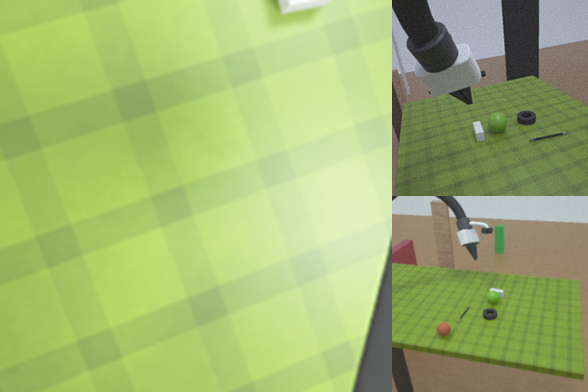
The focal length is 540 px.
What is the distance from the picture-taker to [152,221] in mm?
273

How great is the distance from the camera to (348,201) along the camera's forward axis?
10.63 inches

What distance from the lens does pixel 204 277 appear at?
10.93 inches

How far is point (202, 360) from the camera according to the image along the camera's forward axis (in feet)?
0.935
